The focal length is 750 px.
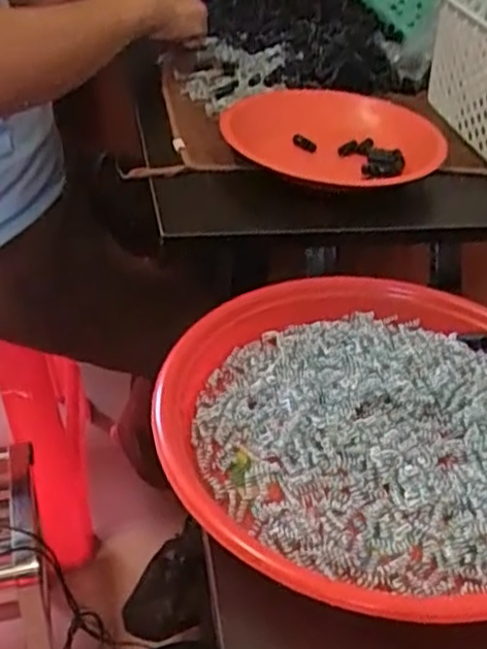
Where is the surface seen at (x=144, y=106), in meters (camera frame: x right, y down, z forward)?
(-0.130, -0.288, 1.018)

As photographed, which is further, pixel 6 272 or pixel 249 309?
pixel 6 272

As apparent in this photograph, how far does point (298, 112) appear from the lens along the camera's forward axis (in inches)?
28.35

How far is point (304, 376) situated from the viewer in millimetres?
419

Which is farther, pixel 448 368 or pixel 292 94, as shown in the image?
pixel 292 94

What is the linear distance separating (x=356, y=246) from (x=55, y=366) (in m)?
0.670

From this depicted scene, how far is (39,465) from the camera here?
1134mm

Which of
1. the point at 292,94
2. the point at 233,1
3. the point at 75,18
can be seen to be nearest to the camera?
the point at 75,18

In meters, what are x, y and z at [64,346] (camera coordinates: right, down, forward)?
(-0.223, 0.028, 0.938)

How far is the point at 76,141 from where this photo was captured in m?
1.055

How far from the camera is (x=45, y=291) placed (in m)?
0.886

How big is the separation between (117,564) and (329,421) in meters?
0.890

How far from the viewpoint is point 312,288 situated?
0.470m

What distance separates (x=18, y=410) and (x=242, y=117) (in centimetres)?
59.3

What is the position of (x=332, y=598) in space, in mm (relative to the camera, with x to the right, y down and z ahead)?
(37, 113, 299)

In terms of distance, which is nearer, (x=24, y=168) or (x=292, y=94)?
(x=292, y=94)

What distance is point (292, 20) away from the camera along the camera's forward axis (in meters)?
1.003

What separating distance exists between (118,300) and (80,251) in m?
0.072

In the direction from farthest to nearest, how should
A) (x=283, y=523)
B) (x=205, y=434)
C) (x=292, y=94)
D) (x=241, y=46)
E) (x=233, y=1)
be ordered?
(x=233, y=1) → (x=241, y=46) → (x=292, y=94) → (x=205, y=434) → (x=283, y=523)

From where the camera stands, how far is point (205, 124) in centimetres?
74.4

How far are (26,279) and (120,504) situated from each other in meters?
0.567

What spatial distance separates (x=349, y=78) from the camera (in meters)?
0.805

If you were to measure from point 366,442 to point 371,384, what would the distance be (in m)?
0.042
